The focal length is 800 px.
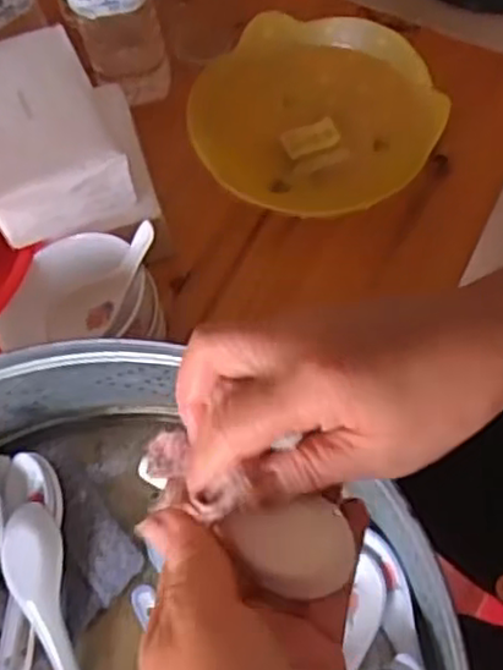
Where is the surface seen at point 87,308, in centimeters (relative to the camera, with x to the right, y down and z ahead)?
(-10.8, -1.9, 55.0)

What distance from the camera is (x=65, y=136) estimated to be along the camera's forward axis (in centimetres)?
51.9

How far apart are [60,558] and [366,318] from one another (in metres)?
0.266

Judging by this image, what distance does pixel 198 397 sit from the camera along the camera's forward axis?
1.120 feet

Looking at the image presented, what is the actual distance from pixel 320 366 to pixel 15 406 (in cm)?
27.4

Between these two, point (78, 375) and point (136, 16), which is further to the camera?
point (136, 16)

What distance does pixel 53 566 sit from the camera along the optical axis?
0.486 meters

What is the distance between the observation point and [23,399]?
514 mm

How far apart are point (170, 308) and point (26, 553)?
0.192 m

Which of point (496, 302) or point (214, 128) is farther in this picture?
point (214, 128)

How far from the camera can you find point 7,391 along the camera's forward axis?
1.628 feet

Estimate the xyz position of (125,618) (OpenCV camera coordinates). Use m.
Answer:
(-0.073, 0.168, 0.499)

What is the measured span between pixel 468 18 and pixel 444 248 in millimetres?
942

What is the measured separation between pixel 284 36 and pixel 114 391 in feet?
1.023

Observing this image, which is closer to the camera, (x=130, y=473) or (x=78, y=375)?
(x=78, y=375)

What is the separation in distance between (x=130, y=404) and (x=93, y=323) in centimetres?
5.9

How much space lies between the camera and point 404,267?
632 millimetres

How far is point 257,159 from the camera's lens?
0.602 metres

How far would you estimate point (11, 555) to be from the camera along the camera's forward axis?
48.8 centimetres

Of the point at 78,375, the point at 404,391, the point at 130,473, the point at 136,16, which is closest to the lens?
the point at 404,391

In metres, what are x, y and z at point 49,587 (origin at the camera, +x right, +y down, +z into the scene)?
(-0.114, 0.144, 0.484)

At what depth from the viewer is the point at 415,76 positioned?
0.602m

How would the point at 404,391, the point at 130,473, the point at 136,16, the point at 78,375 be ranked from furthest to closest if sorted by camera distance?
the point at 136,16 > the point at 130,473 > the point at 78,375 > the point at 404,391
